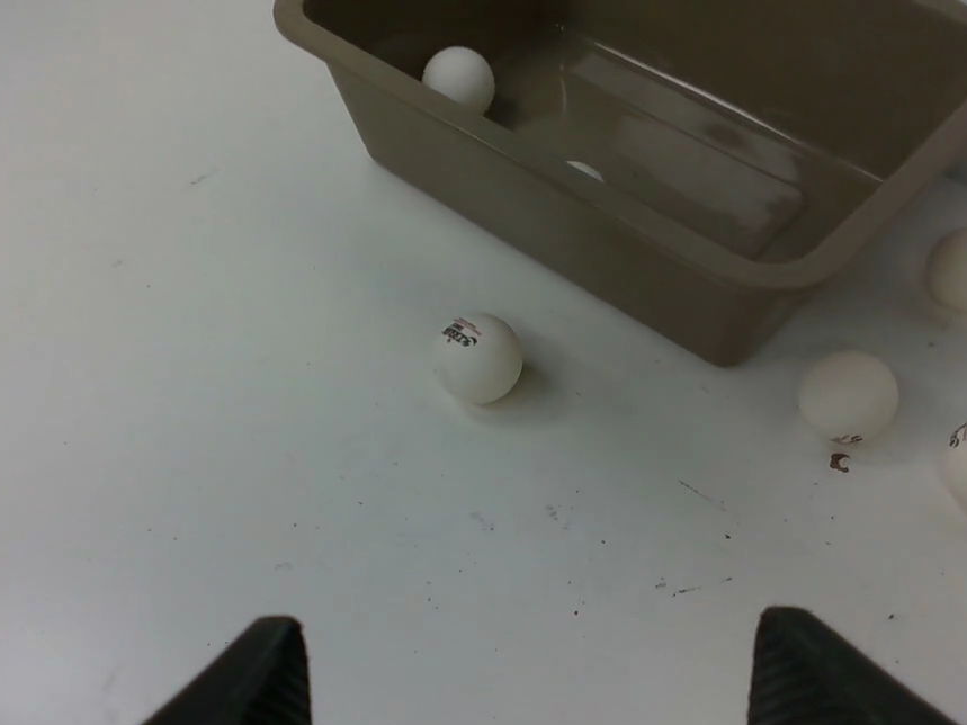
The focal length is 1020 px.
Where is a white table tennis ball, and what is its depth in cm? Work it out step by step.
Position in the image: (480, 347)
Edges: (473, 316), (485, 403)
Apparent size = sqrt((485 - 473)^2 + (403 - 316)^2) = 88 px
Real size: about 3.8 cm
Distance from the camera = focal length * real size / apparent size = 1020 * 3.8 / 88 = 44.0 cm
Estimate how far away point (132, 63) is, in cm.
61.6
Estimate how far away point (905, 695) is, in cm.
9.4
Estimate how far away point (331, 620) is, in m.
0.399
